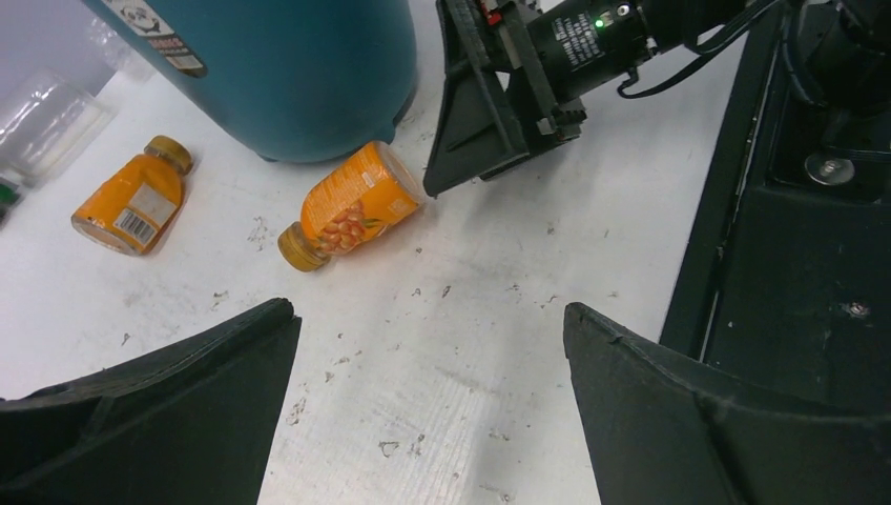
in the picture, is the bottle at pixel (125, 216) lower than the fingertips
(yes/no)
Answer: no
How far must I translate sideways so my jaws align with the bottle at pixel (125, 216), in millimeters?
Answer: 287mm left
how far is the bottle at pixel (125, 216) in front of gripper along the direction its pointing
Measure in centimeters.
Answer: approx. 20.4cm
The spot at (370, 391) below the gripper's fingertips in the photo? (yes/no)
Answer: yes
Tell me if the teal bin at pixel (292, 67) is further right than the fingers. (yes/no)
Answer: no
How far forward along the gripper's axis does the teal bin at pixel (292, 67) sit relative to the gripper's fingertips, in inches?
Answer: approx. 8.6in
